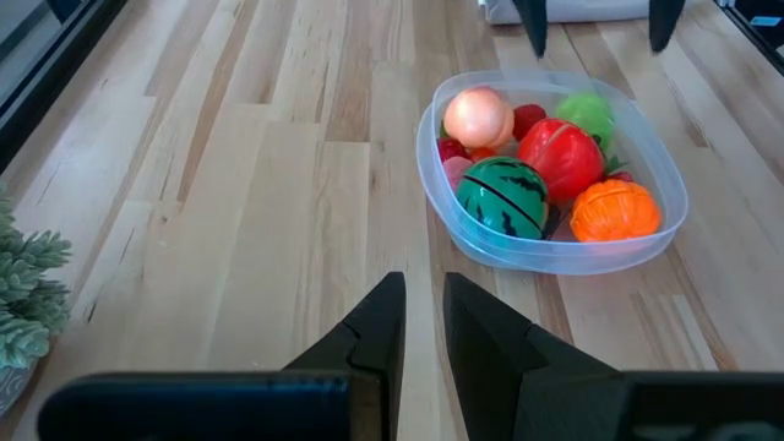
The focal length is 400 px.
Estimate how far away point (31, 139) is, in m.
0.31
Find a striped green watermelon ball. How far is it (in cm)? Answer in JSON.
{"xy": [502, 197], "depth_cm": 24.0}
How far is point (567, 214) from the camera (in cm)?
28.1
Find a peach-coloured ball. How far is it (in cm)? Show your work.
Location: (477, 119)
Endpoints: (444, 118), (513, 118)
Size in the image = 513 - 444 = 69 px
Physical size ≈ 5.2 cm
Distance = focal length · physical size / size in the image = 400 · 5.2 / 69 = 30.1 cm
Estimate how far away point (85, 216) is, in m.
0.28
